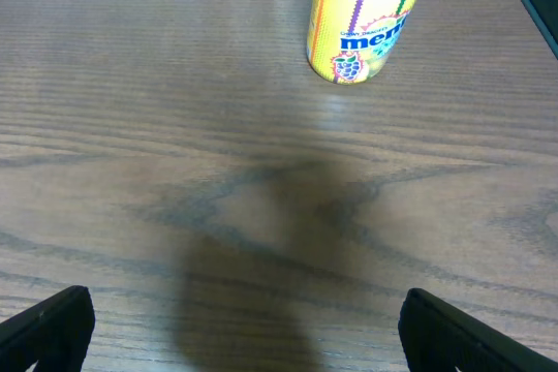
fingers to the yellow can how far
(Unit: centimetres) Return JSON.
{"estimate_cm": 16.9}
